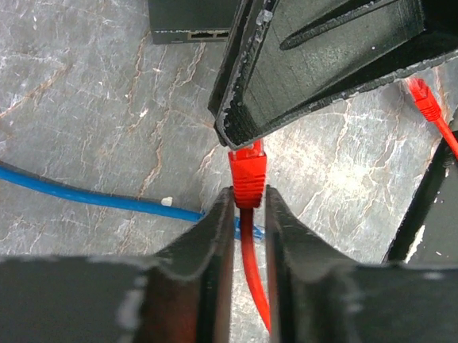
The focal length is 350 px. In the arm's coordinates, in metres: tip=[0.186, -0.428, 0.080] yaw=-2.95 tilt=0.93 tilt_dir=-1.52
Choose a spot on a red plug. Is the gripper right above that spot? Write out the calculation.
Red plug: pixel (248, 158)
Spot straight below the gripper: (250, 196)
Offset right in the picture ~ -0.006 m
Offset up in the picture ~ 0.015 m
Picture right, in the arm's axes = (cos(yaw), sin(yaw)) = (cos(-2.95), sin(-2.95)) = (-0.982, -0.190)
Picture up, in the arm's axes = (-sin(yaw), cos(yaw)) = (0.190, -0.982)
Move = offset right * picture right + offset up * picture up = -0.006 * (-0.982, -0.190) + 0.015 * (0.190, -0.982) = (0.009, -0.014) m
Goal = tip + move = (0.186, -0.428) + (0.009, -0.014) = (0.195, -0.442) m
Distance to move = sqrt(0.009**2 + (-0.014)**2) = 0.017 m
Lined up (within 0.02 m)? 0.017 < 0.02, so yes
